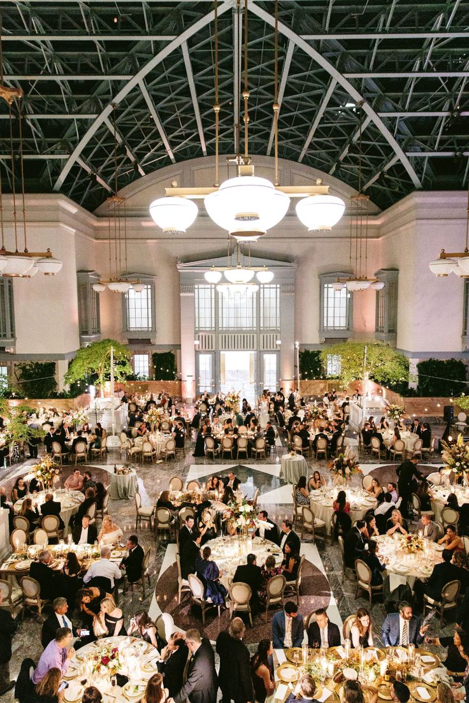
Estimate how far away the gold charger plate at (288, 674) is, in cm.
543.8
